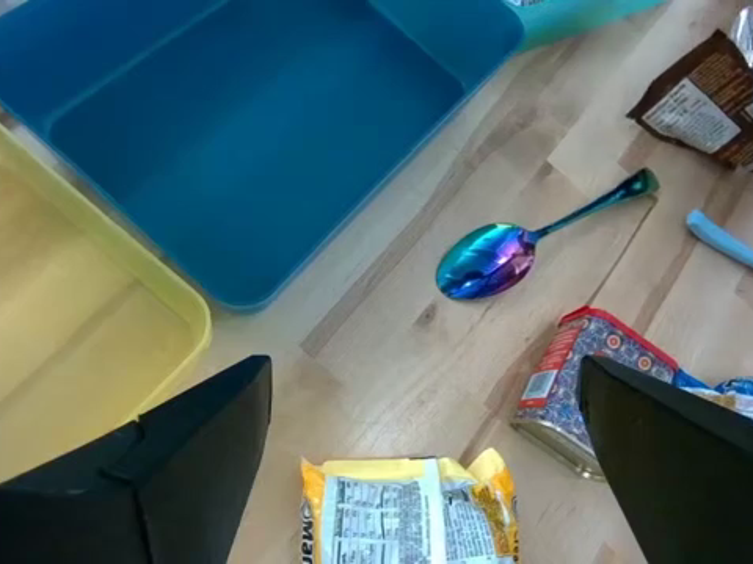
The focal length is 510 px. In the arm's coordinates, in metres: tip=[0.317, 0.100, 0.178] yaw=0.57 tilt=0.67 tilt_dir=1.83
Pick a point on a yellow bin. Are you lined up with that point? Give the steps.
Yellow bin: pixel (44, 328)
Spot straight below the gripper: (324, 412)
Gap right in the picture ≈ -0.150 m
Gap up in the picture ≈ 0.042 m
Picture right, in the arm's axes = (cos(yaw), sin(yaw)) = (cos(0.57), sin(0.57)) = (0.842, 0.540)
Picture up, in the arm's axes = (-sin(yaw), cos(yaw)) = (-0.540, 0.842)
Move = gap right · picture right + gap up · picture up = -0.150 · (0.842, 0.540) + 0.042 · (-0.540, 0.842) = (-0.149, -0.046) m
Target = tip + move = (0.317, 0.100) + (-0.149, -0.046) = (0.168, 0.054) m
Length of the move = √((-0.149)² + (-0.046)²) = 0.156 m
Lined up (within 0.02 m)? 0.156 ≥ 0.02, so no
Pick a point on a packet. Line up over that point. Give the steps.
Packet: pixel (407, 509)
Spot straight below the gripper: (324, 412)
Gap right in the picture ≈ 0.038 m
Gap up in the picture ≈ -0.050 m
Picture right, in the arm's axes = (cos(yaw), sin(yaw)) = (cos(0.57), sin(0.57)) = (0.842, 0.540)
Picture up, in the arm's axes = (-sin(yaw), cos(yaw)) = (-0.540, 0.842)
Move = gap right · picture right + gap up · picture up = 0.038 · (0.842, 0.540) + (-0.050) · (-0.540, 0.842) = (0.059, -0.022) m
Target = tip + move = (0.317, 0.100) + (0.059, -0.022) = (0.376, 0.078) m
Length of the move = √(0.059² + (-0.022)²) = 0.063 m
Lined up to begin with (within 0.02 m)? 0.063 ≥ 0.02, so no
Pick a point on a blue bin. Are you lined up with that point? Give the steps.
Blue bin: pixel (237, 110)
Spot straight below the gripper: (324, 412)
Gap right in the picture ≈ -0.061 m
Gap up in the picture ≈ 0.188 m
Picture right, in the arm's axes = (cos(yaw), sin(yaw)) = (cos(0.57), sin(0.57)) = (0.842, 0.540)
Picture up, in the arm's axes = (-sin(yaw), cos(yaw)) = (-0.540, 0.842)
Move = gap right · picture right + gap up · picture up = -0.061 · (0.842, 0.540) + 0.188 · (-0.540, 0.842) = (-0.153, 0.125) m
Target = tip + move = (0.317, 0.100) + (-0.153, 0.125) = (0.164, 0.225) m
Length of the move = √((-0.153)² + 0.125²) = 0.198 m
Lined up (within 0.02 m)? 0.198 ≥ 0.02, so no
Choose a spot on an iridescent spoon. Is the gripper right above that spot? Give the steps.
Iridescent spoon: pixel (488, 260)
Spot straight below the gripper: (324, 412)
Gap right in the picture ≈ 0.098 m
Gap up in the picture ≈ 0.092 m
Picture right, in the arm's axes = (cos(yaw), sin(yaw)) = (cos(0.57), sin(0.57)) = (0.842, 0.540)
Picture up, in the arm's axes = (-sin(yaw), cos(yaw)) = (-0.540, 0.842)
Move = gap right · picture right + gap up · picture up = 0.098 · (0.842, 0.540) + 0.092 · (-0.540, 0.842) = (0.033, 0.130) m
Target = tip + move = (0.317, 0.100) + (0.033, 0.130) = (0.350, 0.230) m
Length of the move = √(0.033² + 0.130²) = 0.134 m
Lined up (within 0.02 m)? 0.134 ≥ 0.02, so no
